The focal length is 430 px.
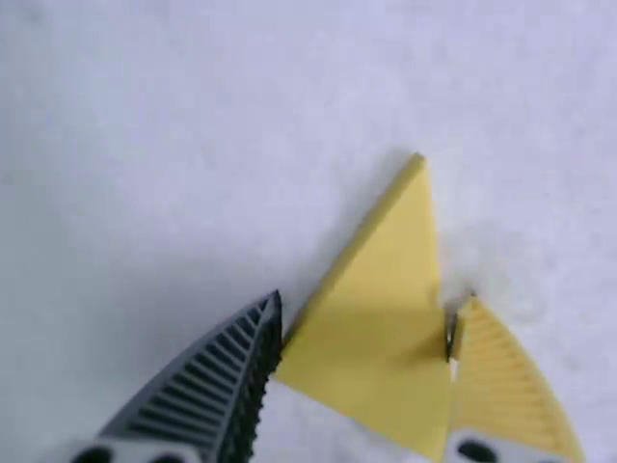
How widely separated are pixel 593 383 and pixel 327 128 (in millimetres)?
105

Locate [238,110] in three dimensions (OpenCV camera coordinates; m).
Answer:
(-0.016, -0.028, 0.100)

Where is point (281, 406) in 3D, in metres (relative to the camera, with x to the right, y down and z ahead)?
(-0.008, 0.052, 0.132)

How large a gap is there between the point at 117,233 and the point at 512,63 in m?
0.10

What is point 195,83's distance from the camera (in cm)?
9.9

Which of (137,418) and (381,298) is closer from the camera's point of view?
(137,418)

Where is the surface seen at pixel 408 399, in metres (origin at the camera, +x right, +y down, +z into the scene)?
(0.028, 0.046, 0.120)

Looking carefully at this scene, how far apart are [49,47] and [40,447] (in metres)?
0.12

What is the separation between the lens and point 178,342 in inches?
4.90

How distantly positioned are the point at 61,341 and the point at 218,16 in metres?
0.10

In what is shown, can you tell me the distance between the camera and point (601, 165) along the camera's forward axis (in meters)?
0.10

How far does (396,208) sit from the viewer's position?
10.2 cm

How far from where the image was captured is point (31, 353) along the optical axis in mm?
128

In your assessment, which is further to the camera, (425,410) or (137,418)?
(425,410)

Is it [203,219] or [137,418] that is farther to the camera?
[203,219]

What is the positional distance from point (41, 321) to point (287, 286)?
7.1cm

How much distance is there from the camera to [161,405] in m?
0.09

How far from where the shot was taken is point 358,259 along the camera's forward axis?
0.10m

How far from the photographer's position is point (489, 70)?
9.6cm

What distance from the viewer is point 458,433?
0.08m

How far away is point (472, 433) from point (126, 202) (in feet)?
0.30
